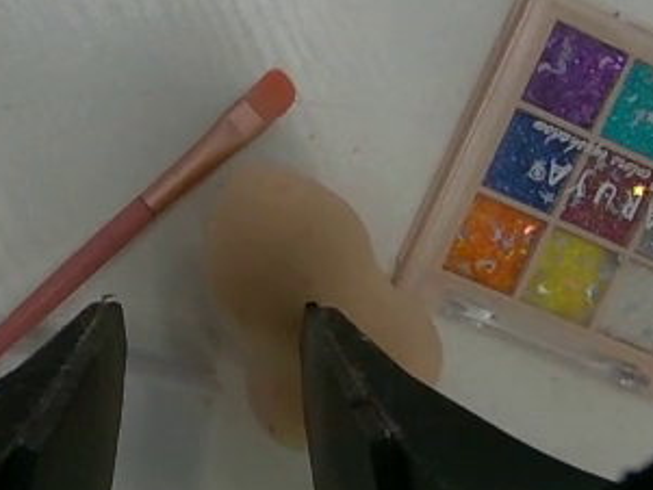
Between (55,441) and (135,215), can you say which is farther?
(135,215)

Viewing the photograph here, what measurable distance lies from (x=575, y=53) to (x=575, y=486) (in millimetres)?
127

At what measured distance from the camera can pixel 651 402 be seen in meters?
0.21

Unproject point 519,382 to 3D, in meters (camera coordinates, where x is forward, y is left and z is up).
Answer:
(0.202, -0.043, -0.031)

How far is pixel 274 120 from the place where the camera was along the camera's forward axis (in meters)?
0.17

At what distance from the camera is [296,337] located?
0.569ft

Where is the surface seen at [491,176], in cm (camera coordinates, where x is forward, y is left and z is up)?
(18.5, -3.4, 1.5)

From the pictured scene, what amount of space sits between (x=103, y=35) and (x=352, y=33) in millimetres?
51

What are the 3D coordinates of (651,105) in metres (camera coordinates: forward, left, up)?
(0.190, -0.068, 0.030)

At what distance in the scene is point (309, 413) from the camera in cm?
13.3

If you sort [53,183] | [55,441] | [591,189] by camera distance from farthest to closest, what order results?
[591,189]
[53,183]
[55,441]

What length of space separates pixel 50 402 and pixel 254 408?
96 millimetres

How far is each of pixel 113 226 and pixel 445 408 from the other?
95 mm

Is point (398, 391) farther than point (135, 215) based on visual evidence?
No

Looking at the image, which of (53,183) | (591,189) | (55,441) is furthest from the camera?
(591,189)

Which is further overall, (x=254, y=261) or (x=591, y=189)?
(x=591, y=189)

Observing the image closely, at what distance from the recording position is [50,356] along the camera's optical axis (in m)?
0.11

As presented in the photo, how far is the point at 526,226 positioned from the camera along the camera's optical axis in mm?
189

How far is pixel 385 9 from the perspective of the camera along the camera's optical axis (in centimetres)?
17.5

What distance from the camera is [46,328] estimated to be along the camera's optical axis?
17.3cm

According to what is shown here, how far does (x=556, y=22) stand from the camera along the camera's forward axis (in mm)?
180

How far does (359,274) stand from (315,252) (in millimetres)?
11
